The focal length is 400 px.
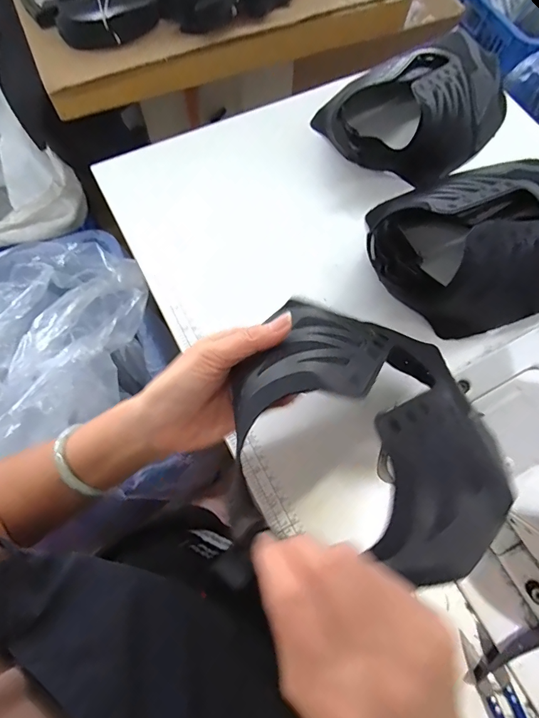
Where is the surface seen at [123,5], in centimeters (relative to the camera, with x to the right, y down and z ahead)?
(-18.4, -44.6, 50.3)

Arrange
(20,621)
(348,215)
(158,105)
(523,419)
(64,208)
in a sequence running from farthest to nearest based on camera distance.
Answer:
1. (158,105)
2. (64,208)
3. (348,215)
4. (523,419)
5. (20,621)

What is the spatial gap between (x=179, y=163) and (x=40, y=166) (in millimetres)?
345

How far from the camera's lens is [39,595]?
202mm

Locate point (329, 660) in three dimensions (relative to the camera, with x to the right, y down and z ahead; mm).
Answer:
(22, 112, 148)

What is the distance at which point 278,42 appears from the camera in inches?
22.18

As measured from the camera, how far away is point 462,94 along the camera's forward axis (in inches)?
18.38

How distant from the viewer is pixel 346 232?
0.46m

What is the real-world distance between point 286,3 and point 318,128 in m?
0.21

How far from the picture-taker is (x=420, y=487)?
20.8cm

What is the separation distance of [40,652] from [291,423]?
243mm

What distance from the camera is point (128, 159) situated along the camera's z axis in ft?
1.52

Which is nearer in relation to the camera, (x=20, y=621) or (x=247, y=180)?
(x=20, y=621)

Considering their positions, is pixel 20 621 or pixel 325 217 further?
pixel 325 217

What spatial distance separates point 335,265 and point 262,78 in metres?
0.46

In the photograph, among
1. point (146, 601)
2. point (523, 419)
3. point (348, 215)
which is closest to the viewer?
point (146, 601)

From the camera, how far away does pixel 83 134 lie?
67.0cm

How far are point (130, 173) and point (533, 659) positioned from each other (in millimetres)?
593

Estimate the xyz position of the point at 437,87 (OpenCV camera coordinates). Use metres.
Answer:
(0.188, -0.304, 0.447)

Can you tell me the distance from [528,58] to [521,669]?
3.522 ft

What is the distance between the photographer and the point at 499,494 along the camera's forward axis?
9.56 inches

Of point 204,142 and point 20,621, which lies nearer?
point 20,621

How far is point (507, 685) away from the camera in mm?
307
